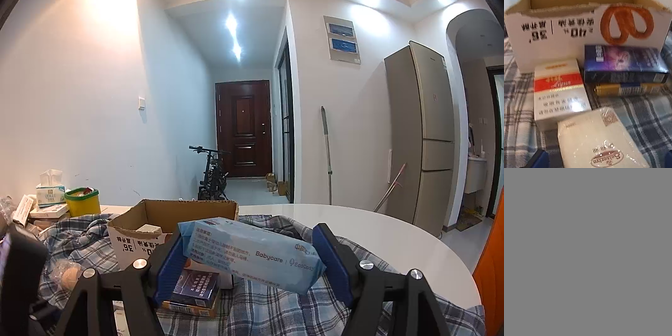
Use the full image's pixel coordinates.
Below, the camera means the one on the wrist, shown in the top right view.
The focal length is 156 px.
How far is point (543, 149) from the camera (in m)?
0.139
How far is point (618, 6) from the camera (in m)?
0.148
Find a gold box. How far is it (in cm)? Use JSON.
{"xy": [630, 90], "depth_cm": 17.9}
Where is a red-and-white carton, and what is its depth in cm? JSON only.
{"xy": [560, 94], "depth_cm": 15.4}
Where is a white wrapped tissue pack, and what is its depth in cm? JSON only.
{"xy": [604, 154], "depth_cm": 10.9}
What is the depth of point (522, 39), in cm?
15.5
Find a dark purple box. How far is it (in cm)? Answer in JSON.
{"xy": [625, 66], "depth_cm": 16.3}
